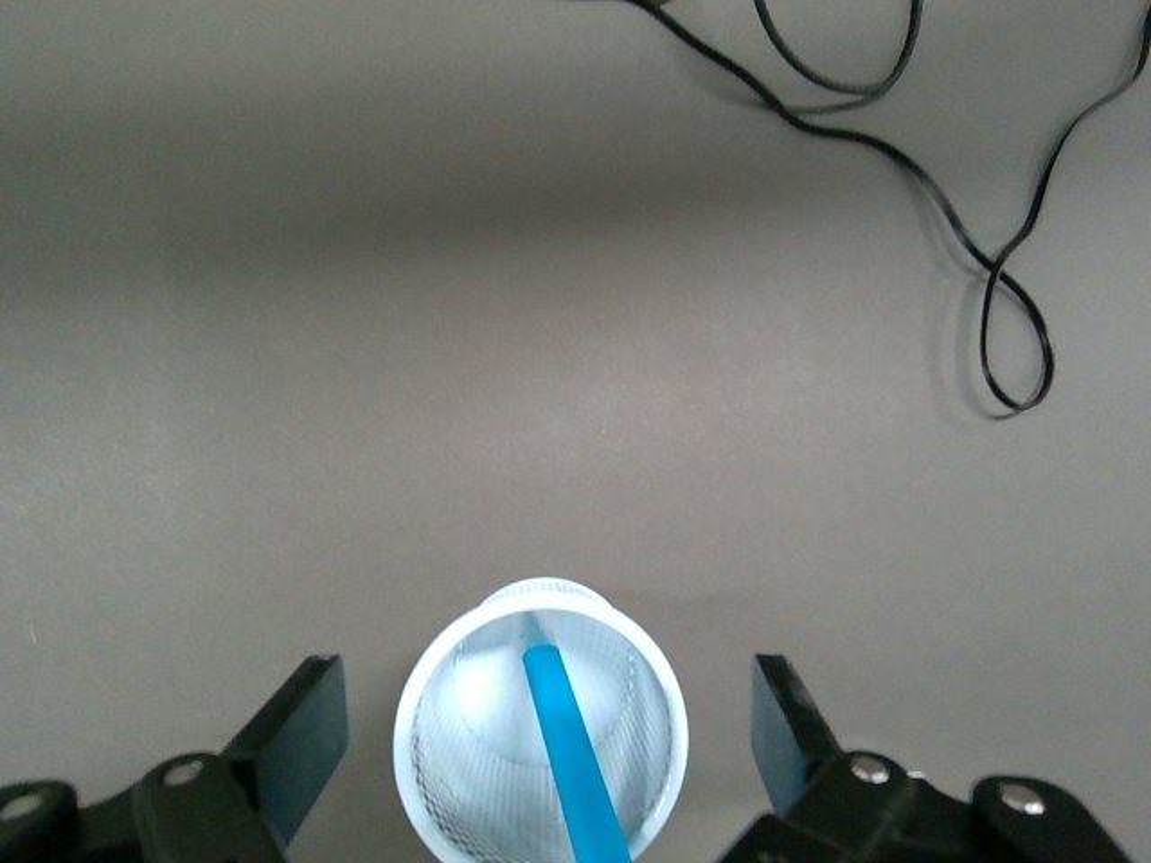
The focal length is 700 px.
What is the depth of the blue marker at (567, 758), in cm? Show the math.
Real size ≈ 1.4 cm
Opposite edges: (551, 764), (594, 750)
Apparent size = √((594 - 551)² + (764 - 750)²) = 45 px
Distance = focal length · real size / apparent size = 700 · 1.4 / 45 = 21.8 cm
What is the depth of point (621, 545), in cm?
31.5
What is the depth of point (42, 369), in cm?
30.8
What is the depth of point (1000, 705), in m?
0.318
